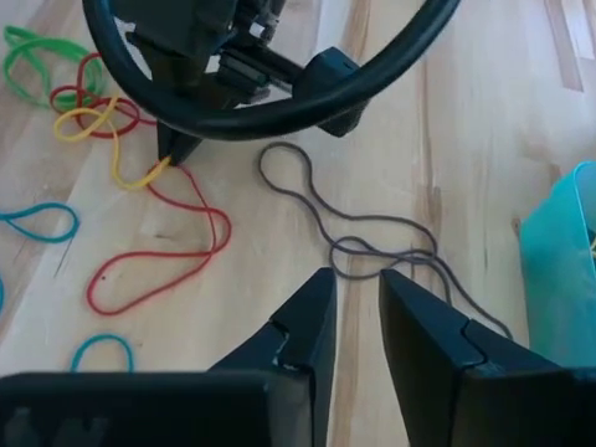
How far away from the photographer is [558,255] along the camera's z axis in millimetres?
237

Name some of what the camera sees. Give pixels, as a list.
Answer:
- thin grey rubber band (355, 236)

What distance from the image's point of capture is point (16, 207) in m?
0.250

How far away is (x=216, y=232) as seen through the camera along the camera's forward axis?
0.853ft

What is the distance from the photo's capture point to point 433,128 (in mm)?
322

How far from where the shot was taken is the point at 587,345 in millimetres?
200

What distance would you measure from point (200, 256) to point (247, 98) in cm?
9.8

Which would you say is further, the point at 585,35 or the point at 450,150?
the point at 585,35

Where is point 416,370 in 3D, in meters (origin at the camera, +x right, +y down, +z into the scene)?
(0.023, 0.028, 0.076)

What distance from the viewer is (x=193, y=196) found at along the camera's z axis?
0.881 feet

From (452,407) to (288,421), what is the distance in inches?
1.26

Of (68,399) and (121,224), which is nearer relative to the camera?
(68,399)

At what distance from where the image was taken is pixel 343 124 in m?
0.216

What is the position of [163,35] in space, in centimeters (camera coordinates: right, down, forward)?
(-5.9, -8.3, 18.2)

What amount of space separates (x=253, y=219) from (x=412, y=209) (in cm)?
11.3

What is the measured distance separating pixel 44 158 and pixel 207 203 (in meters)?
0.106

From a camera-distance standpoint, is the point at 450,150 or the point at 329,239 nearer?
the point at 329,239

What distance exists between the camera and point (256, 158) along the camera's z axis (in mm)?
287
